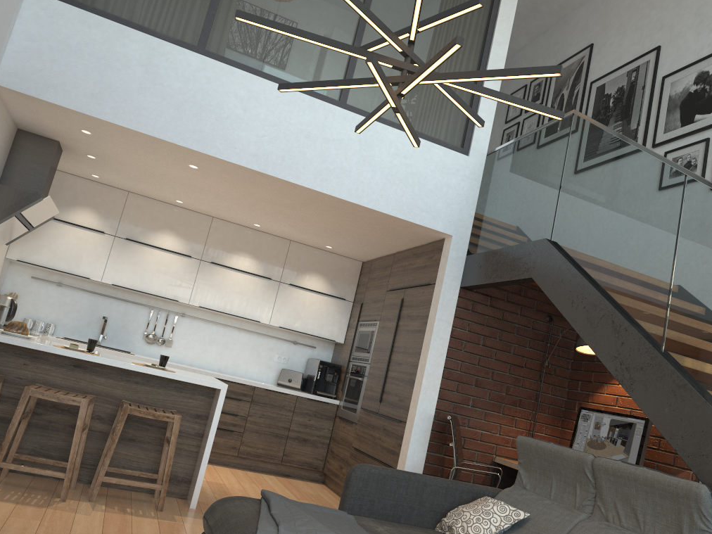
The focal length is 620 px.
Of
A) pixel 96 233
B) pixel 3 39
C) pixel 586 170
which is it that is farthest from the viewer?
pixel 96 233

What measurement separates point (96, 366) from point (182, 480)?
1006mm

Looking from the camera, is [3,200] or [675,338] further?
[3,200]

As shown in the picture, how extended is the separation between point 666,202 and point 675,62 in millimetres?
2577

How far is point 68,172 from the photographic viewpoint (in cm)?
607

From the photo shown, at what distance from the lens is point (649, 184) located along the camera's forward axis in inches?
136

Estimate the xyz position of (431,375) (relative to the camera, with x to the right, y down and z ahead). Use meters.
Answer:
(0.60, 0.86, 4.93)

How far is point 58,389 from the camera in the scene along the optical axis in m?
4.04

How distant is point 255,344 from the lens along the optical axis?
6.87 m

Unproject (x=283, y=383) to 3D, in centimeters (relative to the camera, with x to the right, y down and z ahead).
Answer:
(-79, 127, 676)

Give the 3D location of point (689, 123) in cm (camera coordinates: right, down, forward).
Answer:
(260, -112, 487)

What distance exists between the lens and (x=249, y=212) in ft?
19.5

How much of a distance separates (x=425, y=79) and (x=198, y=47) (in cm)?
299

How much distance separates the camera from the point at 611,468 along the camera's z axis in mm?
2897

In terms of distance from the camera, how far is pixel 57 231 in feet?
19.7

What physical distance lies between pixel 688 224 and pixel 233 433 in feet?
14.9

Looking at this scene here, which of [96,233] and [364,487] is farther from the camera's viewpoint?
[96,233]

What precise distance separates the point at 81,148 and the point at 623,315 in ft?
14.0

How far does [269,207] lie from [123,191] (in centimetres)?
169

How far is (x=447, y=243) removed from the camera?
517cm

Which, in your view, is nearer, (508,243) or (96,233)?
(508,243)

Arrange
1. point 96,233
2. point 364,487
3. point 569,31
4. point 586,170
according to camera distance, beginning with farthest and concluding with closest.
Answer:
point 569,31, point 96,233, point 586,170, point 364,487

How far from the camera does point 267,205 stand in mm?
5554
